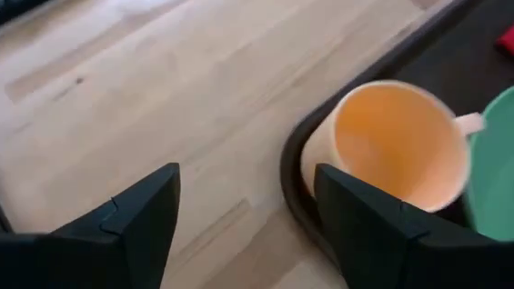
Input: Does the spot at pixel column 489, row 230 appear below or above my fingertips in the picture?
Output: below
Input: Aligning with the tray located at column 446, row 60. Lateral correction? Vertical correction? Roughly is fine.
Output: 22 centimetres right / 2 centimetres up
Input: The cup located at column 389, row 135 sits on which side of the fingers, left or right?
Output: right
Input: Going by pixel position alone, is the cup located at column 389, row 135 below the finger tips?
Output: no
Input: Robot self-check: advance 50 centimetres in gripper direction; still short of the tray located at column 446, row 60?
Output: no
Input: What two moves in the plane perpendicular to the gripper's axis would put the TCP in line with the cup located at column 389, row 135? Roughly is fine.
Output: 12 centimetres right / 3 centimetres down
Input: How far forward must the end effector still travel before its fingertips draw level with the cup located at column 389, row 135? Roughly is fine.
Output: 12 centimetres
